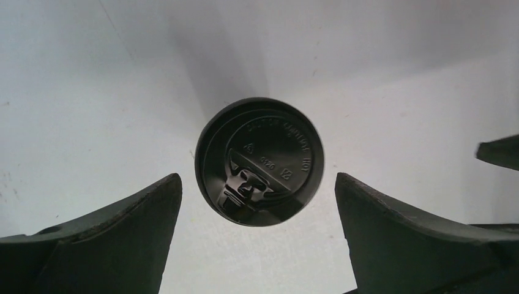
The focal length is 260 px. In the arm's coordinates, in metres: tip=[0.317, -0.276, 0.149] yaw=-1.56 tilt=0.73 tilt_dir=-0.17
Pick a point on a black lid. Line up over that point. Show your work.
Black lid: at (260, 155)
Spot straight below the gripper: (253, 170)
Offset right in the image ≈ 0.005 m
Offset up in the image ≈ 0.009 m
Image right, in the arm's axes = (cos(yaw), sin(yaw)) = (cos(-1.56), sin(-1.56)) = (0.011, -1.000)
Image up, in the arm's axes = (-sin(yaw), cos(yaw)) = (1.000, 0.011)
Move = offset right × image right + offset up × image up = 0.005 × (0.011, -1.000) + 0.009 × (1.000, 0.011) = (0.009, -0.005) m
Goal = tip + move = (0.317, -0.276) + (0.009, -0.005) = (0.326, -0.281) m
Distance to move = √(0.009² + (-0.005)²) = 0.010 m
Lined up before the move (within 0.02 m)? 0.010 < 0.02, so yes
